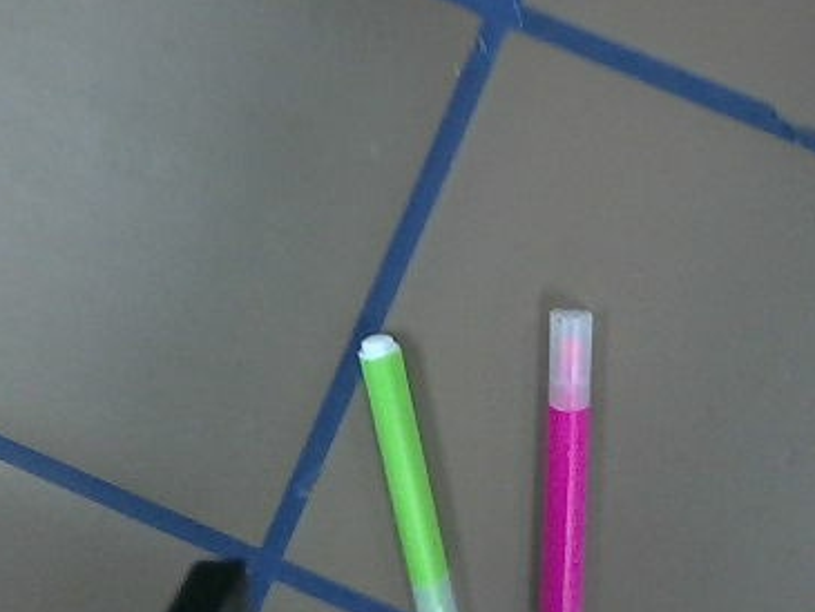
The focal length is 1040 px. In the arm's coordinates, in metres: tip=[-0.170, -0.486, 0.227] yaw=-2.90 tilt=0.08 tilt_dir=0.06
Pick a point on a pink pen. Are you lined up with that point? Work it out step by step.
Pink pen: pixel (570, 327)
Spot straight below the gripper: (567, 298)
Offset right in the image ≈ 0.001 m
Offset up in the image ≈ -0.009 m
Image right, in the arm's axes = (cos(yaw), sin(yaw)) = (cos(-2.90), sin(-2.90)) = (-0.971, -0.239)
Image up, in the arm's axes = (-sin(yaw), cos(yaw)) = (0.239, -0.971)
Move = offset right * image right + offset up * image up = 0.001 * (-0.971, -0.239) + (-0.009) * (0.239, -0.971) = (-0.003, 0.008) m
Goal = tip + move = (-0.170, -0.486) + (-0.003, 0.008) = (-0.173, -0.478) m
Distance to move = sqrt((-0.003)^2 + 0.008^2) = 0.009 m
Lined up (within 0.02 m)? 0.009 < 0.02, so yes
